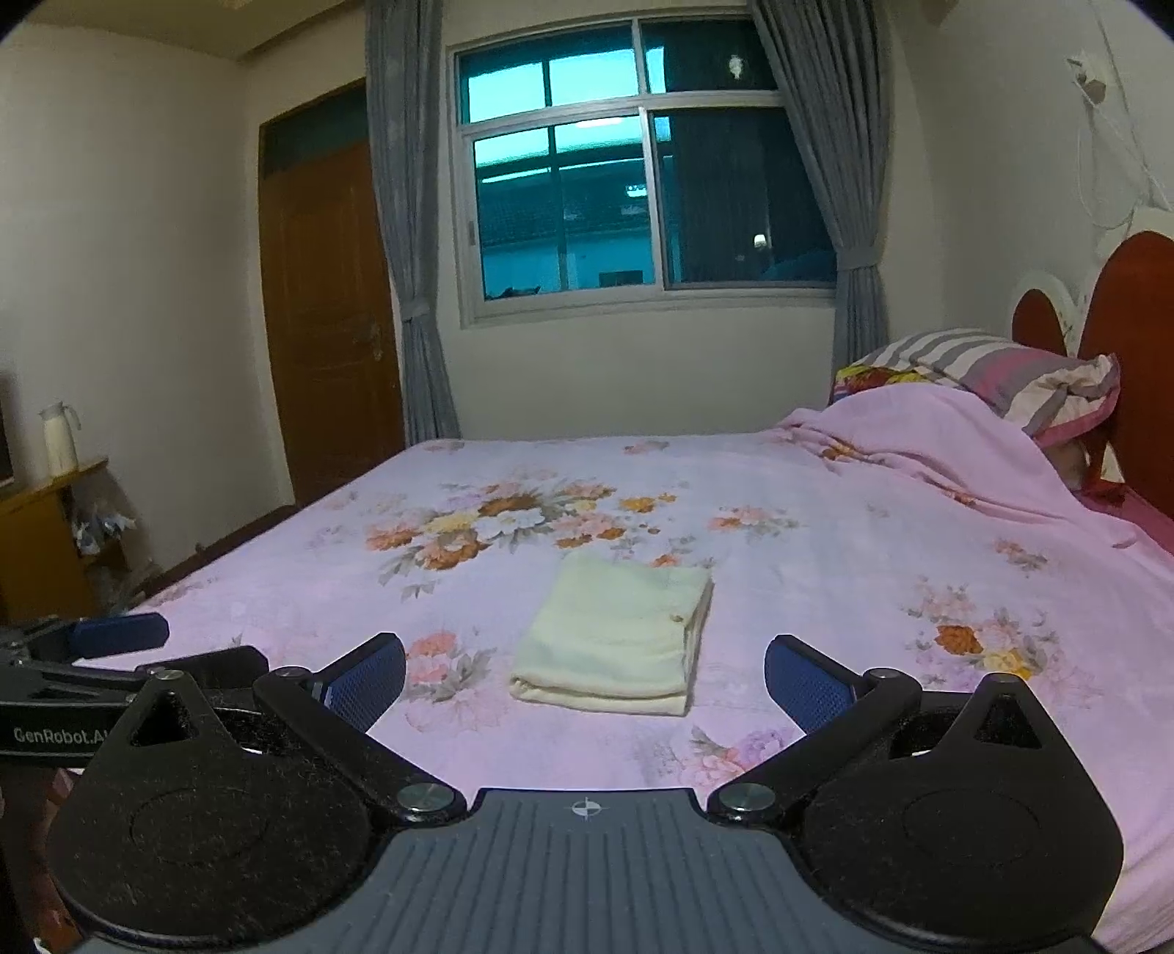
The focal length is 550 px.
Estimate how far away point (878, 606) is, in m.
0.589
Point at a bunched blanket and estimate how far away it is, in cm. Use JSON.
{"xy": [940, 456], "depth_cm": 86.6}
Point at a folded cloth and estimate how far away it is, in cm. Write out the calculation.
Location: (617, 638)
Edge pixels: (530, 624), (700, 646)
Span in pixels = √((700 - 530)² + (646 - 624)²) = 171 px
True span ≈ 18.9 cm
Distance from the camera = focal length × true span / span in pixels = 550 × 18.9 / 171 = 60.8 cm
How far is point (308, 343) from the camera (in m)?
2.357
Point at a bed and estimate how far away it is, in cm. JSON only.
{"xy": [808, 588], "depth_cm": 65.1}
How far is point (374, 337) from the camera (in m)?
2.287
